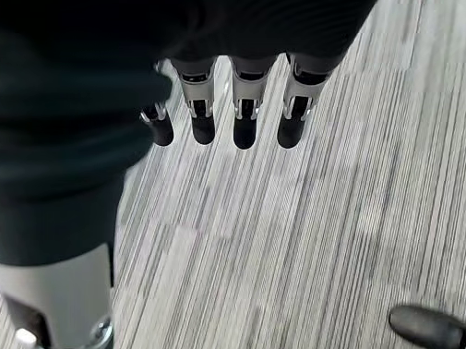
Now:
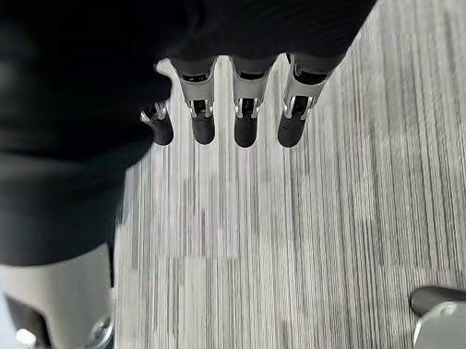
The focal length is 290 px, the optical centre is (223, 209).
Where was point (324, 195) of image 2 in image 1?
[334, 199]
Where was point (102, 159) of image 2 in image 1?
on the gripper
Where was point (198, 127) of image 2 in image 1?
on the gripper
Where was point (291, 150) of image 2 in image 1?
[314, 149]
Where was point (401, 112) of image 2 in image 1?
[430, 142]
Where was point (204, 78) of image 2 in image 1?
on the gripper
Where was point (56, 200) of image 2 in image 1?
on the gripper
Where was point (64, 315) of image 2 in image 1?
on the gripper
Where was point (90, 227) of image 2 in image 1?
on the gripper
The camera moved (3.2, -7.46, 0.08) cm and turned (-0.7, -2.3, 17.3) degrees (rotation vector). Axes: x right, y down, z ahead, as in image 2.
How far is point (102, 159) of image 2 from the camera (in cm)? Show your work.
In image 1: it moves with the camera, so can't triangulate
Depth by eye ≈ 6.3 cm
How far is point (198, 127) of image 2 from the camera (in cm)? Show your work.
In image 1: it moves with the camera, so can't triangulate
Depth by eye ≈ 17.0 cm
